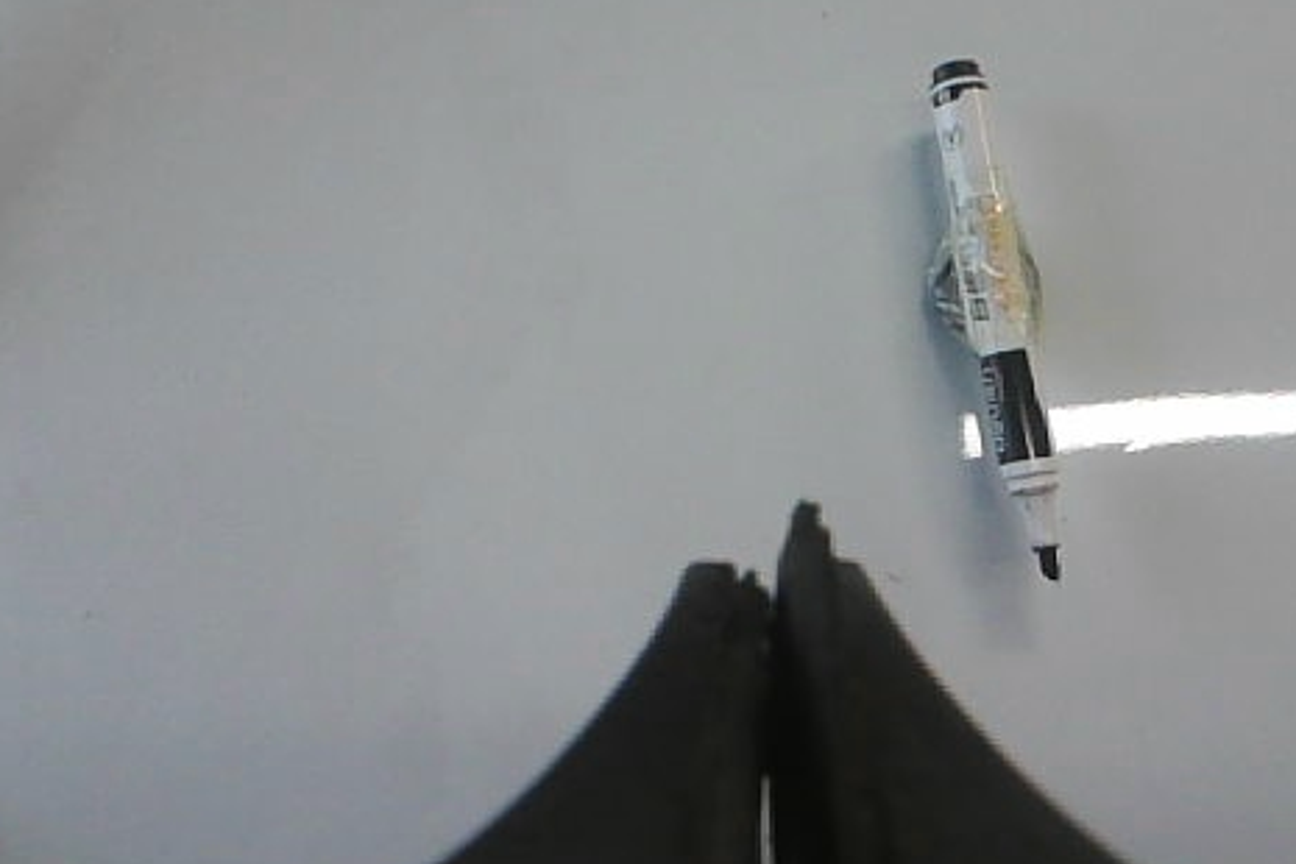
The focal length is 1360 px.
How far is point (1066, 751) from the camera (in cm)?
35.0
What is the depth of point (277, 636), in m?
0.366
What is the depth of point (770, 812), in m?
0.108
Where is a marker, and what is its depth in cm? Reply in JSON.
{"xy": [985, 271], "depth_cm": 34.8}
